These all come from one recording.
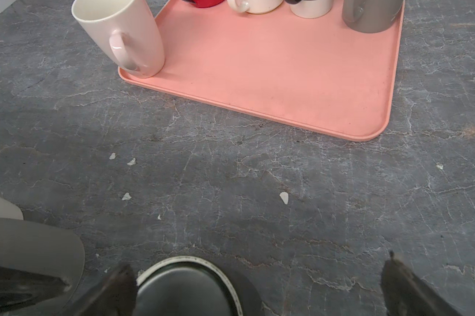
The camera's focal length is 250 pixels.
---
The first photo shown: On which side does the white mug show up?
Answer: left
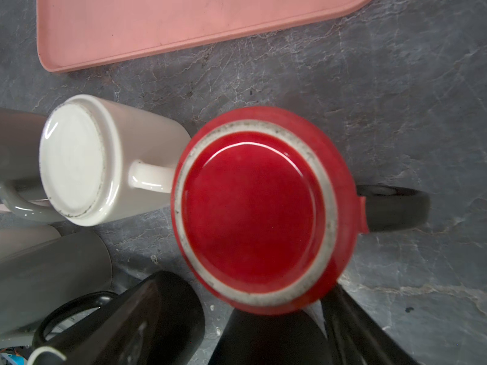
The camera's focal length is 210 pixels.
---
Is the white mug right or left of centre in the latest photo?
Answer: left
